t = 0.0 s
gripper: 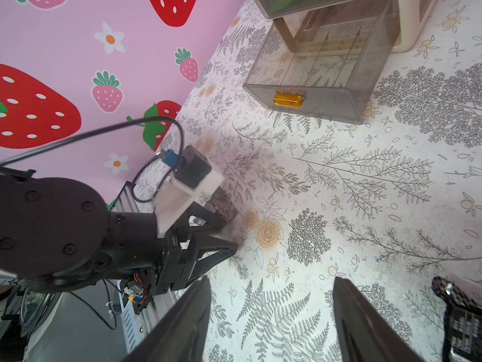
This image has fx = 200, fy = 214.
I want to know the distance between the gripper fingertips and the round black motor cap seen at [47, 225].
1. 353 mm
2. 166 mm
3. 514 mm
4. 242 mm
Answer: 2
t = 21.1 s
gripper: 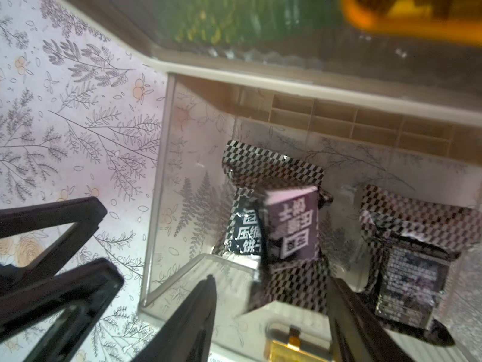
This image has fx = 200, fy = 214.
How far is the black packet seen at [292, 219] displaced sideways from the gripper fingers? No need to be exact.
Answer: 12 mm right.
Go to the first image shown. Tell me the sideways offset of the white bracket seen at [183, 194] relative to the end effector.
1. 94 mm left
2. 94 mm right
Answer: 1
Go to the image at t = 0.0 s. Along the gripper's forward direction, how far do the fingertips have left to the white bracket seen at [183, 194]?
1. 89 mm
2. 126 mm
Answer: 2
